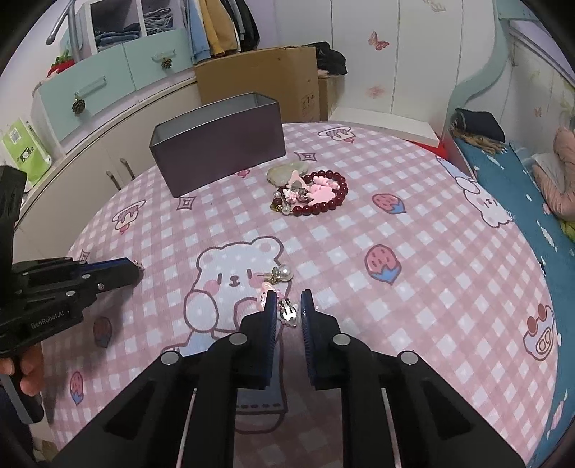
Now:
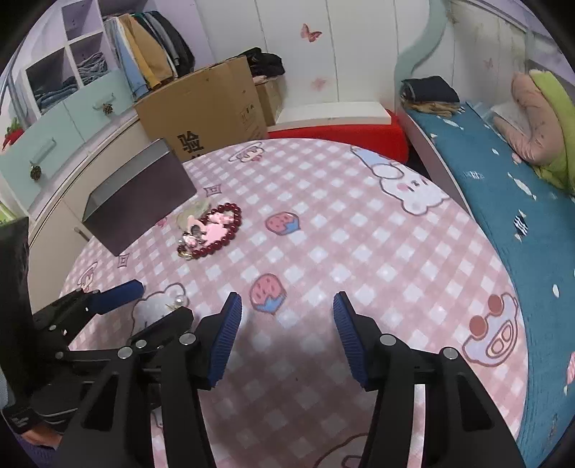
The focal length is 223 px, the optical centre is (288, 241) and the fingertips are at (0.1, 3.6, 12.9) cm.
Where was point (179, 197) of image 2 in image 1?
[267, 154]
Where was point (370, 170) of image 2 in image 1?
[454, 179]
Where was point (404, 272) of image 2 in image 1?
[487, 269]
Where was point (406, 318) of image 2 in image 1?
[490, 307]
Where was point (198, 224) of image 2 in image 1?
[300, 181]
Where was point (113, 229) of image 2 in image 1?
[180, 166]
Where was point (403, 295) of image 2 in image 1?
[488, 287]
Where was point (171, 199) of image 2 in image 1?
[258, 153]
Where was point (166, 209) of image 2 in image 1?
[250, 161]
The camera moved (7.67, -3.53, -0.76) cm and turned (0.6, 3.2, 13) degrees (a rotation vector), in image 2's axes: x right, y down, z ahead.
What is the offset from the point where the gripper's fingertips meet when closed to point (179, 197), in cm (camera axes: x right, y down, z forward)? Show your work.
In image 1: (267, 154)
Lens distortion: too large to triangulate
Depth ~ 24.8 cm
Right of the camera ~ -13.4 cm
Down from the camera ~ -5.4 cm
From the fingertips = (right, down, depth) - fingertips = (-13.4, -5.4, 24.8) - (0.1, 3.6, 12.9) = (-13.5, -9.0, 11.9) cm
Would the fingertips close on that exact spot? no
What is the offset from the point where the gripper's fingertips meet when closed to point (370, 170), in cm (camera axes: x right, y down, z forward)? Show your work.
In image 1: (454, 179)
Lens distortion: too large to triangulate
Depth ~ 22.2 cm
Right of the camera ~ 8.9 cm
Down from the camera ~ -7.7 cm
From the fingertips = (right, down, depth) - fingertips = (8.9, -7.7, 22.2) - (0.1, 3.6, 12.9) = (8.8, -11.3, 9.3) cm
Would the fingertips close on that exact spot? no
